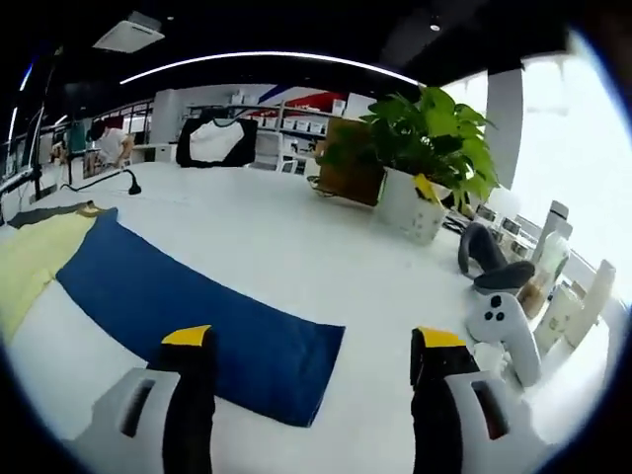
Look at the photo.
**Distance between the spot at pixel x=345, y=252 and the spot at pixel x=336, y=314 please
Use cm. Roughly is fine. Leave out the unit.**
13

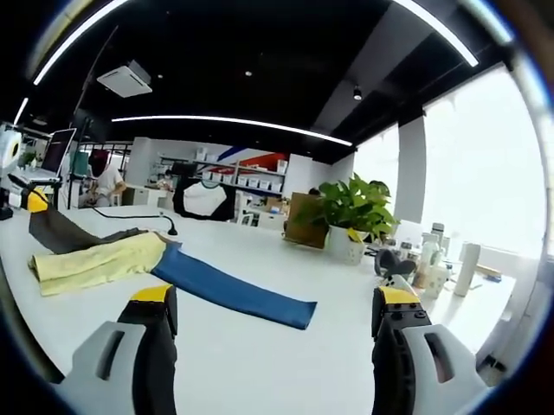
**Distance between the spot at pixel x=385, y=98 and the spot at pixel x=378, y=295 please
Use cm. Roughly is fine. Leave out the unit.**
313

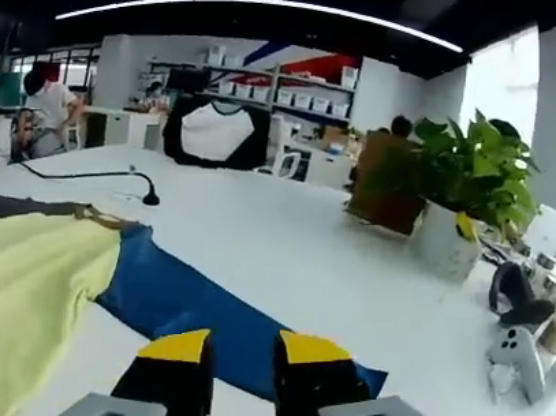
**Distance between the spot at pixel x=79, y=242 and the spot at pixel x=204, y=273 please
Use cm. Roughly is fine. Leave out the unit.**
19

